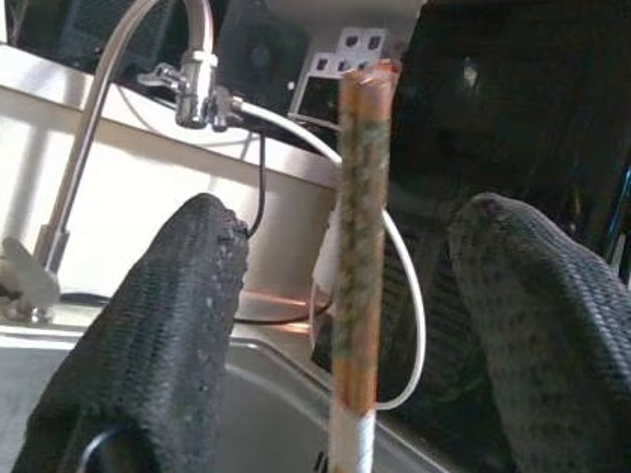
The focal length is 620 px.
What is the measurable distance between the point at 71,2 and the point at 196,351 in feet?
2.27

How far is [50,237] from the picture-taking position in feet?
1.84

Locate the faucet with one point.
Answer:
(94,109)

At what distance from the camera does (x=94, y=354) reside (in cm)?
6.3

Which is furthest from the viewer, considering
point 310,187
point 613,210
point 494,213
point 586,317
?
point 310,187

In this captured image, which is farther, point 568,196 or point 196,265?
point 568,196

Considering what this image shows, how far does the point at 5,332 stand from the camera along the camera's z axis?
534 mm

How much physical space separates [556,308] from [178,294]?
0.145 ft

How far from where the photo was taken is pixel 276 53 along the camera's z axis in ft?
2.50

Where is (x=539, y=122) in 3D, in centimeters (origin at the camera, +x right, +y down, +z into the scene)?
(20.6, -10.5, 55.5)

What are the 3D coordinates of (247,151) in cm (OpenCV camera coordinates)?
(-8.1, -10.1, 71.4)

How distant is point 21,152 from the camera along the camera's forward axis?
1.904 feet

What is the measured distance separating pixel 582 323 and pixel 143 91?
0.67 m

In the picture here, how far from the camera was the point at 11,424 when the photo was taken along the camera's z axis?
21.38 inches

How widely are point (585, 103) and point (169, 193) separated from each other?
1.457 ft

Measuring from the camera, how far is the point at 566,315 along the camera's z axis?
7.0 cm

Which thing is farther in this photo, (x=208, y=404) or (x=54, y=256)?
(x=54, y=256)

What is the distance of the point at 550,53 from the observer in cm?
55.7
